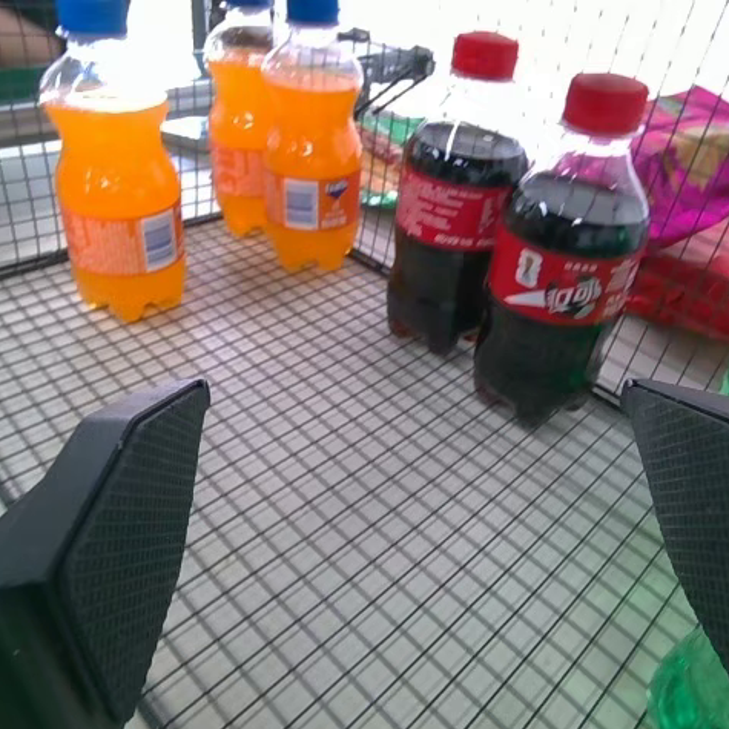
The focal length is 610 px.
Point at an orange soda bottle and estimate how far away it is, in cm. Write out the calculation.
Location: (117, 184)
Edge pixels: (57, 167), (162, 148)
Span in the image = √((162 - 57)² + (167 - 148)²) = 107 px
Real span ≈ 5.3 cm
Depth = focal length × real span / span in the image = 610 × 5.3 / 107 = 30.2 cm
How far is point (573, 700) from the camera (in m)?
0.211
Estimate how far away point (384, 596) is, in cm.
23.7
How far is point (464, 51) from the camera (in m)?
0.278
